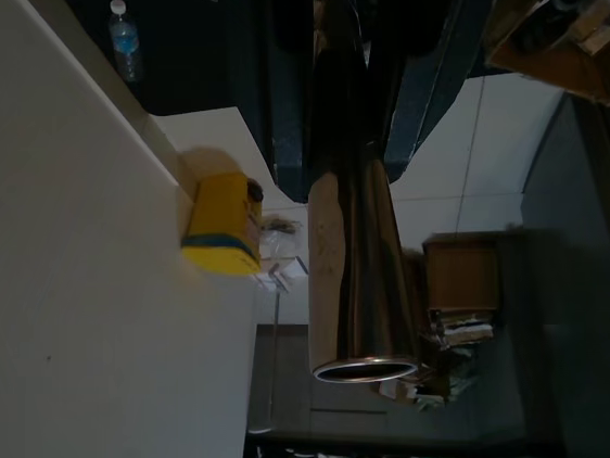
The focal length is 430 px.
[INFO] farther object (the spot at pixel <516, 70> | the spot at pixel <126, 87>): spot at pixel <126, 87>
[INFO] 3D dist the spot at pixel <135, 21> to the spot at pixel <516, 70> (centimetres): 77.6
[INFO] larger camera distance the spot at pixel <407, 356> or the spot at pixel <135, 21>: spot at pixel <135, 21>
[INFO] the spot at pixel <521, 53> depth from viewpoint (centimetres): 83.6
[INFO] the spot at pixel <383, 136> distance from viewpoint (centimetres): 8.1
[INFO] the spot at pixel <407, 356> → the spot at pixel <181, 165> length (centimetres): 134.4
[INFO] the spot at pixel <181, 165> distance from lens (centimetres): 133.2
